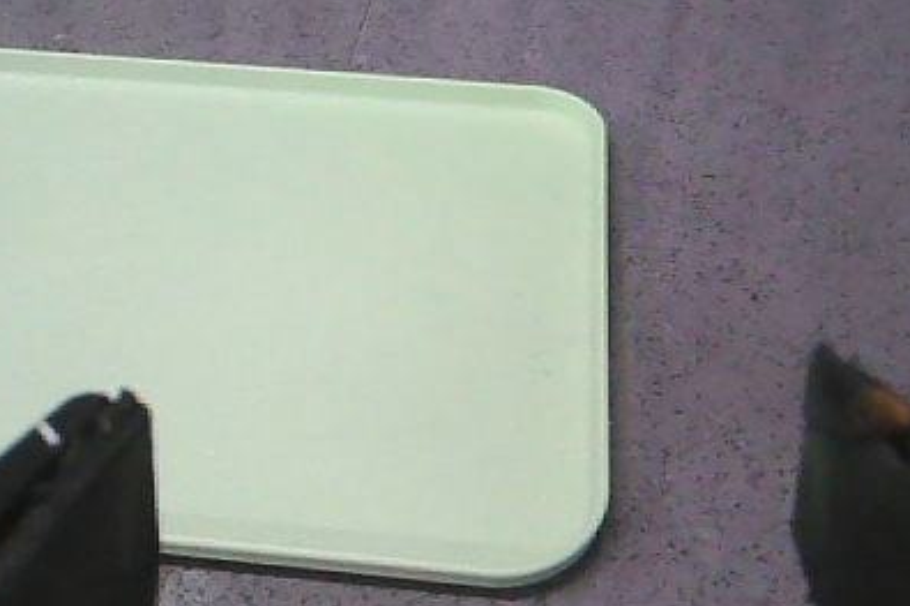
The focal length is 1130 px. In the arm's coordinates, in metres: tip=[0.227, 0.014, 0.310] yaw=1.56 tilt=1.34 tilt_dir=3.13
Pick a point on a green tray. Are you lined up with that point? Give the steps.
Green tray: pixel (339, 273)
Spot straight below the gripper: below the image
Gap right in the image ≈ -0.049 m
Gap up in the image ≈ 0.264 m
Image right, in the arm's axes = (cos(yaw), sin(yaw)) = (cos(1.56), sin(1.56)) = (0.011, 1.000)
Image up, in the arm's axes = (-sin(yaw), cos(yaw)) = (-1.000, 0.011)
Move = gap right × image right + gap up × image up = -0.049 × (0.011, 1.000) + 0.264 × (-1.000, 0.011) = (-0.265, -0.046) m
Target = tip + move = (0.227, 0.014) + (-0.265, -0.046) = (-0.038, -0.032) m
Length of the move = √((-0.265)² + (-0.046)²) = 0.269 m
Lined up (within 0.02 m)? 0.269 ≥ 0.02, so no
